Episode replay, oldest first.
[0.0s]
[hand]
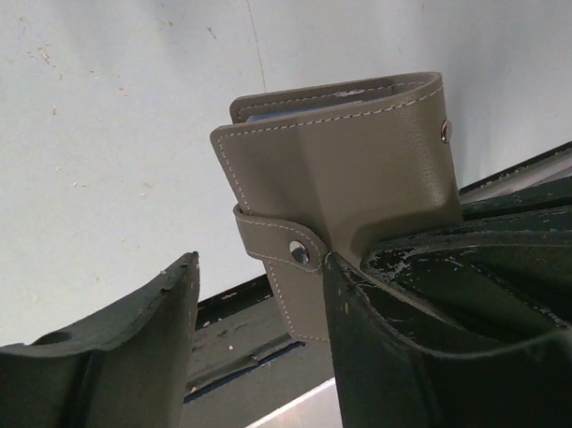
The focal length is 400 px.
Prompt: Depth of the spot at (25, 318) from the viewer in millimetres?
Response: 247 millimetres or so.

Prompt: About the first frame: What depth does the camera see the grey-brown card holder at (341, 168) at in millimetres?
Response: Estimated at 126 millimetres.

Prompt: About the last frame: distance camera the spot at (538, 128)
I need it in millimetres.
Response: It's 451 millimetres away.

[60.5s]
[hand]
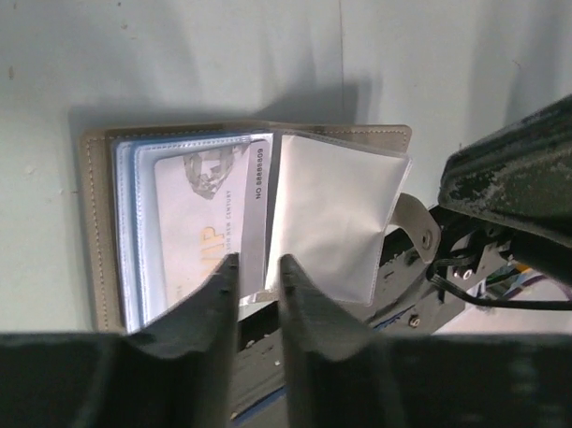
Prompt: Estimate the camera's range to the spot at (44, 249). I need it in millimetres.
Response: About 153 millimetres.

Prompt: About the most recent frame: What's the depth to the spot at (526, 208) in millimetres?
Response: Somewhere near 110 millimetres.

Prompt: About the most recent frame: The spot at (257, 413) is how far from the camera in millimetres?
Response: Looks like 275 millimetres.

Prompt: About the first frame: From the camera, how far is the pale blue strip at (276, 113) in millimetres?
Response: 137 millimetres, roughly.

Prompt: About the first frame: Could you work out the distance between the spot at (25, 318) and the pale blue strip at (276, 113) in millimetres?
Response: Straight line: 222 millimetres.

